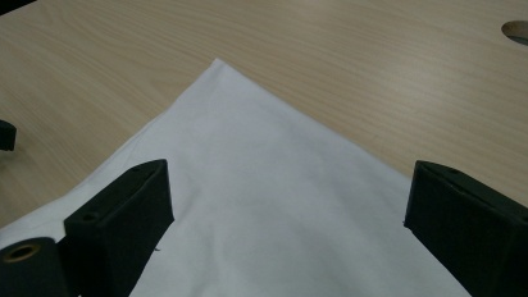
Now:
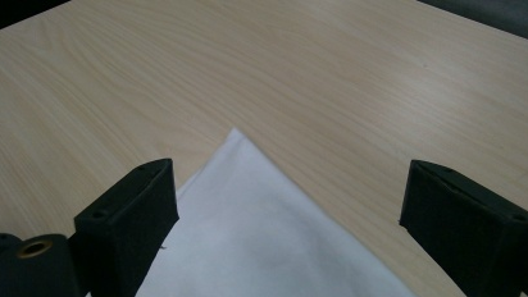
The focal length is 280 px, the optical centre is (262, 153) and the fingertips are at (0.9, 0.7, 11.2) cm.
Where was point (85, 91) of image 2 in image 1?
[85, 51]
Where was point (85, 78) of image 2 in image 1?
[84, 42]
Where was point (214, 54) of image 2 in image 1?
[198, 15]
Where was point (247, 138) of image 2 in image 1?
[228, 65]
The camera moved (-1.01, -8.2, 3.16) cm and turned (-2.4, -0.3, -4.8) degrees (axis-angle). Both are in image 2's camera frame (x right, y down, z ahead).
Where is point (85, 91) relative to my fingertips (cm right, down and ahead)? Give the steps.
Same point in image 1: (85, 51)
Lens distortion: small
Corrected for the turn = (85, 51) rotated by (2.4, 0.3, 4.8) degrees = (94, 23)
Shift in y = 23 − 91 = -68 px
Pixels from centre = 23 − 153 = -130 px
Depth = (focal length × move down − pixels from centre × move ahead) ÷ shift = (280 × (-8.2) − (-130) × 3.16) ÷ (-68) = (-2296 − (-410.8)) ÷ (-68) = -1885.2 ÷ (-68) = 27.7 cm
Right of the camera ≈ -17.7 cm
Down from the camera ≈ -6.2 cm
From the fingertips = (right, down, depth) − fingertips = (-17.7, -6.2, 27.7) − (0.9, 0.7, 11.2) = (-18.6, -6.9, 16.5) cm
If I closed now, would that point be between the fingertips? no
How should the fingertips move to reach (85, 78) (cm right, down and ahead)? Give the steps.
Same point in image 1: (84, 42)
Lens distortion: small
Corrected for the turn = (84, 42) rotated by (2.4, 0.3, 4.8) degrees = (93, 14)
Shift in y = 14 − 78 = -64 px
Pixels from centre = 14 − 153 = -139 px
Depth = (focal length × move down − pixels from centre × move ahead) ÷ shift = (280 × (-8.2) − (-139) × 3.16) ÷ (-64) = (-2296 − (-439.24)) ÷ (-64) = -1856.76 ÷ (-64) = 29.0 cm
Right of the camera ≈ -18.5 cm
Down from the camera ≈ -7.9 cm
From the fingertips = (right, down, depth) − fingertips = (-18.5, -7.9, 29.0) − (0.9, 0.7, 11.2) = (-19.4, -8.6, 17.8) cm
If I closed now, would that point be between the fingertips? no
